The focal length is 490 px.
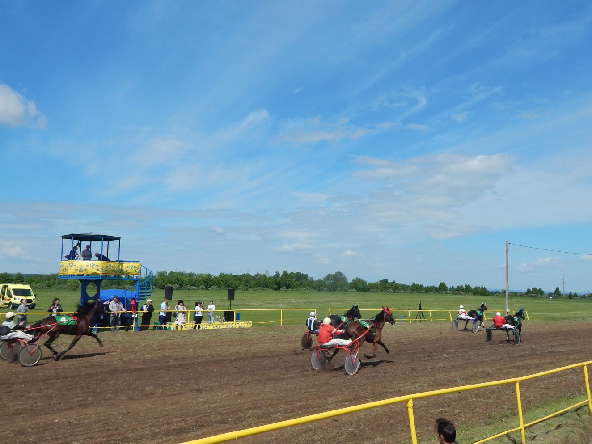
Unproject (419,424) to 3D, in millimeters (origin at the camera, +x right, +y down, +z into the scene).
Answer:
(2358, 3898, 9190)

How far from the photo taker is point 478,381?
13.7m

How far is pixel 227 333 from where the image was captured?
23.1 meters

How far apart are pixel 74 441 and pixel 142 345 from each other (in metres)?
10.8

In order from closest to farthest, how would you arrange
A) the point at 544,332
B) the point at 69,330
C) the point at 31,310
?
1. the point at 69,330
2. the point at 544,332
3. the point at 31,310

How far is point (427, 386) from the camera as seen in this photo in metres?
12.7

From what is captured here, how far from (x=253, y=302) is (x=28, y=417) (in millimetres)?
43326

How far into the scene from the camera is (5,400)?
10241 millimetres

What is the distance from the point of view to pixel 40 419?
29.5 ft

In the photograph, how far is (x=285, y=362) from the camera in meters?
15.8

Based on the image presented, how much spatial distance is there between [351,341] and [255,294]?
61.8 m

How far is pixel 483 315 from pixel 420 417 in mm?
22007

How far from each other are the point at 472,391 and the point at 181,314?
1644 centimetres

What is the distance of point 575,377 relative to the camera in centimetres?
1455

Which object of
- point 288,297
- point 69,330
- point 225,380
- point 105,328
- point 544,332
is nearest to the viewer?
point 225,380

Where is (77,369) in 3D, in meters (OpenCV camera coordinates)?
(-6.17, 4.20, 13.73)

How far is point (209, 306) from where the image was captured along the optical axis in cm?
2618

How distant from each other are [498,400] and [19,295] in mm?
40044

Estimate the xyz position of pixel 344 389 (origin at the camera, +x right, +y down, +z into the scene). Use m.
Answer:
(1.22, 4.24, 12.10)

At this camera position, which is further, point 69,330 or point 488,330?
point 488,330

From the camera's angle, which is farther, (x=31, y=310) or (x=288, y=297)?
(x=288, y=297)

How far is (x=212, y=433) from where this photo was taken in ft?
27.5

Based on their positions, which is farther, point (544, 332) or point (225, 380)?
point (544, 332)
